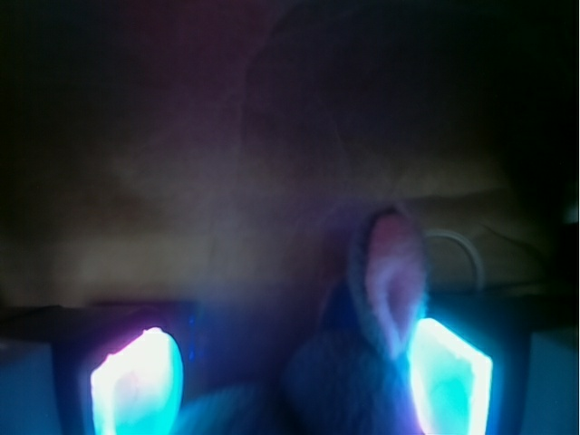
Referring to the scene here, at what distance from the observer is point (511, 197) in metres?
0.074

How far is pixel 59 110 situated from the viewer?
6.8 centimetres

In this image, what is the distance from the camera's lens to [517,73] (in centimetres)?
6.8

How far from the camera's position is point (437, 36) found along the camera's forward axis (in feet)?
0.220

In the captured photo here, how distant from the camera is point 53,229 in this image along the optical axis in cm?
6.9

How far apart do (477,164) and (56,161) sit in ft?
0.339

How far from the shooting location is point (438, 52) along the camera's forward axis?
0.068 meters

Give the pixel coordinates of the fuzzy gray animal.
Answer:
(362, 372)

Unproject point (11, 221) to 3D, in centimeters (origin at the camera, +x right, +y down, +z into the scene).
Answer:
(-6.5, 0.0, 6.8)

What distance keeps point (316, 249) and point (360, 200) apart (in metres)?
0.016

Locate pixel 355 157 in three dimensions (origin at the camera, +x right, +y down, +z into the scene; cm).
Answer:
(2.0, -1.6, 7.4)

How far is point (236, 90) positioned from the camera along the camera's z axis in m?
0.071

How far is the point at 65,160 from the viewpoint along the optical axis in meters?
0.069

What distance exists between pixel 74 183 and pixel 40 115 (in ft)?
0.061
